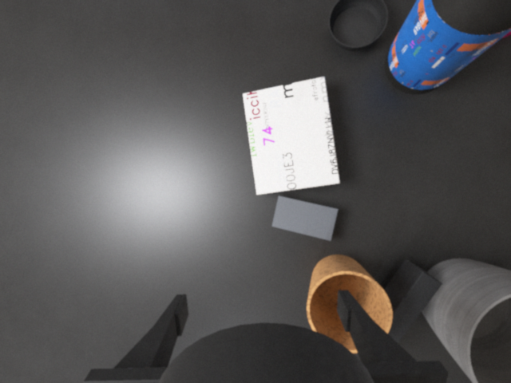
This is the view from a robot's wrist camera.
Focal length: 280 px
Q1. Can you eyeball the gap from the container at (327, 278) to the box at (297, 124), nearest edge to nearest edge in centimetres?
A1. 7.5 centimetres

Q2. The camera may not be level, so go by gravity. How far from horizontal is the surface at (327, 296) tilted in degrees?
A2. 1 deg

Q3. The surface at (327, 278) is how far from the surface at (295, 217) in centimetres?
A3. 8.0 centimetres

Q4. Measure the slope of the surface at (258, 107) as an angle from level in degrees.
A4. 0 deg

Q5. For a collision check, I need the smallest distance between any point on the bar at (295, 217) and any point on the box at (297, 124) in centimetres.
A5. 0.4 centimetres

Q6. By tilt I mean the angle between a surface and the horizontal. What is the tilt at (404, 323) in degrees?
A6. 0 deg

